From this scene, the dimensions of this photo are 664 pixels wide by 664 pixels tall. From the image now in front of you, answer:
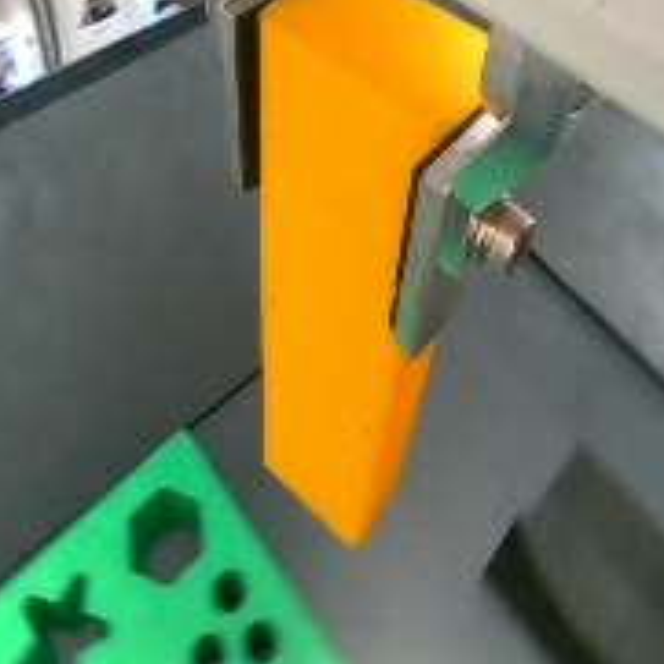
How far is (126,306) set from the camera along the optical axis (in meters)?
0.43

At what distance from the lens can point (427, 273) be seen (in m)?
0.13

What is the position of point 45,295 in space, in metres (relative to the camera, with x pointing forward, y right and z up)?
(0.394, -0.202, 0.019)

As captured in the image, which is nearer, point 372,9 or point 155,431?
point 372,9

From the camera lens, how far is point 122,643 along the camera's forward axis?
336mm

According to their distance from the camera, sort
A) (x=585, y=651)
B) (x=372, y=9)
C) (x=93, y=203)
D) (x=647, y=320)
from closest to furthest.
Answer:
(x=372, y=9) < (x=585, y=651) < (x=93, y=203) < (x=647, y=320)

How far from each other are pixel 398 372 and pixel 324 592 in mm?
281

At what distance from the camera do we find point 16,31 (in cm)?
55.0

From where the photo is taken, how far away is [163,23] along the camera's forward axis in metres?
0.45

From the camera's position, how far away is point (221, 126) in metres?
0.46

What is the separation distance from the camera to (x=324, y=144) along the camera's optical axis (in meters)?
0.13

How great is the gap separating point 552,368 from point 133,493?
36.3 centimetres

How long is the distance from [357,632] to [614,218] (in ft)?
1.19

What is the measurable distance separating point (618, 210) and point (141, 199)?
419 mm

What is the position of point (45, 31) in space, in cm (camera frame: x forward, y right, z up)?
(50.2, -25.6, 20.2)

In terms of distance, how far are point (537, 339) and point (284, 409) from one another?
39.1 centimetres

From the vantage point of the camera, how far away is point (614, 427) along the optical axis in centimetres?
49.7

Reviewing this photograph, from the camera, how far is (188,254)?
1.471 ft

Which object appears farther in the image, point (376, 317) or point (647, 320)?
point (647, 320)

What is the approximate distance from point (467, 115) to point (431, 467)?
37.0 cm

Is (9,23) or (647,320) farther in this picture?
(9,23)

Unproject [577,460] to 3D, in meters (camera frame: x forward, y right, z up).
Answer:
(0.445, 0.187, -0.074)

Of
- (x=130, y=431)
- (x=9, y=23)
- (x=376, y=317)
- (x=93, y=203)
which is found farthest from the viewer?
(x=9, y=23)
